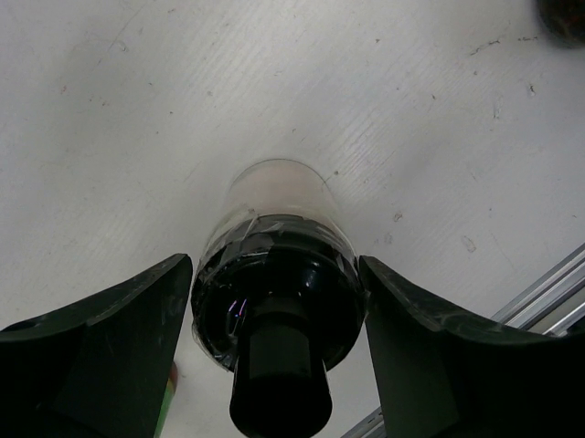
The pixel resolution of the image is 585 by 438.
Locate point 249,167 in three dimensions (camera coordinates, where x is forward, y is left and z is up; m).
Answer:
(0.208, 0.021, 0.032)

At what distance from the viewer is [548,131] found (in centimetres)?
20.3

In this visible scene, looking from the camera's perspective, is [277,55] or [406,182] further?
[406,182]

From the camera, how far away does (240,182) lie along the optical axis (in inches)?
7.76

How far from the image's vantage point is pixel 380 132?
0.664 feet

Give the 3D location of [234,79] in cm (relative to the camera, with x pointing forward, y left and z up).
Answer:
(19.1, 2.7, 7.6)

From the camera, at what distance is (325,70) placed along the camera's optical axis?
0.190 m

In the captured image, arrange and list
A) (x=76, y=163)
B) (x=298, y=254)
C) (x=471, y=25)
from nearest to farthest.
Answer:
(x=298, y=254) → (x=471, y=25) → (x=76, y=163)

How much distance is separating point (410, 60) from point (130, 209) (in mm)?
180

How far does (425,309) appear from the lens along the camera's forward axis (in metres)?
0.087

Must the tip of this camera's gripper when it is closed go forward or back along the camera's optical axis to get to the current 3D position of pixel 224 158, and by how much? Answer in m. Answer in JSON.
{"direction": "forward", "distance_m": 0.057}

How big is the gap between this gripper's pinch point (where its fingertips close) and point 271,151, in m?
0.080

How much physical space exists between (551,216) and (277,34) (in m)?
0.199

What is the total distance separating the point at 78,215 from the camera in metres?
0.217

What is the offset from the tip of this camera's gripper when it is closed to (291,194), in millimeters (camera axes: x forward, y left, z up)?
(9, -8, 29)

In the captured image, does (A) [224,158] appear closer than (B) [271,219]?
No

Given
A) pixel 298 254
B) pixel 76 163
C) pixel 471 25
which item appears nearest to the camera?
pixel 298 254

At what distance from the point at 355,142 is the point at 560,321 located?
20.0 centimetres

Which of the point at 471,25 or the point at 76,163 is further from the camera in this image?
the point at 76,163

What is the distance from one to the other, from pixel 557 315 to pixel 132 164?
30.0 cm

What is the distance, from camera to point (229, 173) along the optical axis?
0.209 m

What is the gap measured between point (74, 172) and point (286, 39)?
0.464 ft

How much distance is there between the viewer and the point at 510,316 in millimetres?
250

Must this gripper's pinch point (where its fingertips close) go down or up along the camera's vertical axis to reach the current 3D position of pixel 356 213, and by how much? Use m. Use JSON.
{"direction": "up", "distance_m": 0.023}

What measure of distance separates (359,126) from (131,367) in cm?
16.3

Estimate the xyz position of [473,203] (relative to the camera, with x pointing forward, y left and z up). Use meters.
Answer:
(0.218, -0.115, 0.012)

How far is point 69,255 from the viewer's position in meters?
0.227
